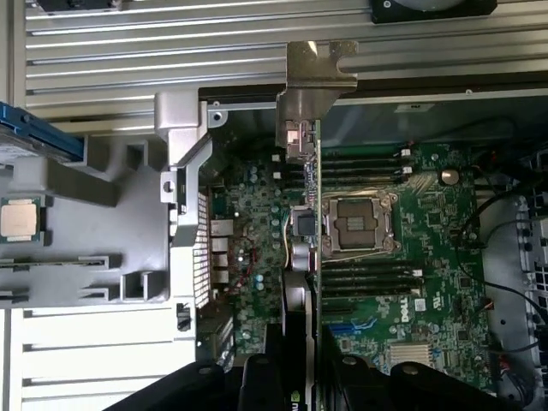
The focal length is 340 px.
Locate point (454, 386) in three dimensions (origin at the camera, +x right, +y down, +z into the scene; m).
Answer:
(0.050, 0.049, 0.092)

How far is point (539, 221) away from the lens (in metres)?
0.304

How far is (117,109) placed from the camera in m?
0.427

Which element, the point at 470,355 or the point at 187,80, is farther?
the point at 187,80

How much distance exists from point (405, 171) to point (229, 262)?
0.224 m

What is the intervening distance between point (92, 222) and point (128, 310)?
0.116 m

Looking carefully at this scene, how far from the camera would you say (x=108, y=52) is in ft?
1.426

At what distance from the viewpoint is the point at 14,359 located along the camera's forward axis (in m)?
0.403

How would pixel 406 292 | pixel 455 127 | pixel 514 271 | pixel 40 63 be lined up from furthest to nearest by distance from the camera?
pixel 40 63
pixel 514 271
pixel 406 292
pixel 455 127

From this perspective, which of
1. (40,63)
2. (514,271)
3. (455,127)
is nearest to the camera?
(455,127)

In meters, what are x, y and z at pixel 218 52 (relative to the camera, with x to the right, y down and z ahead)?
(-0.070, -0.203, 0.433)

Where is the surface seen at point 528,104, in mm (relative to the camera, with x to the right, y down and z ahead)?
(205, -84, 267)

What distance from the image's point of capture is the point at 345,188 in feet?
1.287

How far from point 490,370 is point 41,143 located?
0.526 m

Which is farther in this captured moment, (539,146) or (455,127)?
(539,146)

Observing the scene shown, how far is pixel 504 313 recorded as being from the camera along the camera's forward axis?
0.386m

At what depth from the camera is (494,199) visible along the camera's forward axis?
338mm

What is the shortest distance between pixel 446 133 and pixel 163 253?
0.347 meters

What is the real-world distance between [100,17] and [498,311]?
24.22 inches

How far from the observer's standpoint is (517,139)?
0.372 meters

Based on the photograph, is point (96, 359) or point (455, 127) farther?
point (96, 359)

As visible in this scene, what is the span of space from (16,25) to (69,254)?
316 mm

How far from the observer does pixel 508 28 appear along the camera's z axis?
429 millimetres
